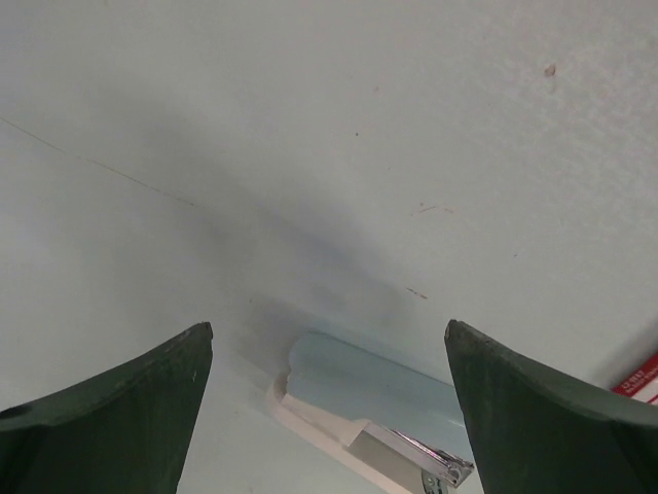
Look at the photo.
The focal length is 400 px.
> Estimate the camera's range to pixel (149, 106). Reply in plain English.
The depth at pixel (149, 106) is 17.2 centimeters.
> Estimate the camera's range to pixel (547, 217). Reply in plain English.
The depth at pixel (547, 217) is 16.5 centimeters.
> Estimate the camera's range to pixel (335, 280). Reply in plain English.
The depth at pixel (335, 280) is 18.6 centimeters.
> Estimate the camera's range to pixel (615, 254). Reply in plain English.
The depth at pixel (615, 254) is 16.5 centimeters.
